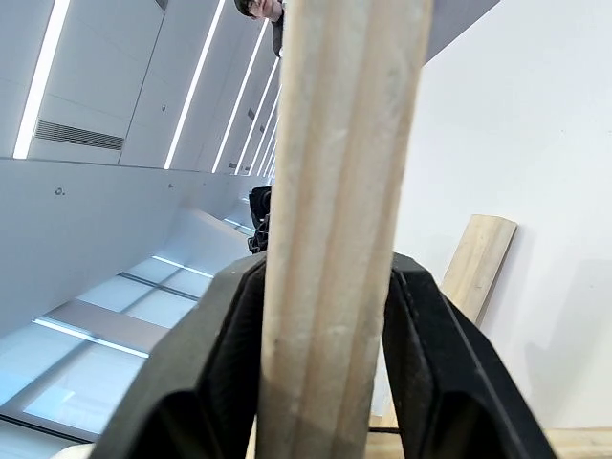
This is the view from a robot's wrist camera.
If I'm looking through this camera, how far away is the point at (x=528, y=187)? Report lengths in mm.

Around 227mm

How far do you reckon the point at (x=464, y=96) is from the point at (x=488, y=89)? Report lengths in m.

Around 0.051m

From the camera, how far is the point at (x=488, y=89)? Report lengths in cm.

Around 32.6cm

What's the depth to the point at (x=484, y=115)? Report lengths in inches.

Around 12.5in

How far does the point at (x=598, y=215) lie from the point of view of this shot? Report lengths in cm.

Around 17.0cm

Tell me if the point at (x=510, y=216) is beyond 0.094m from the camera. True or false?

True

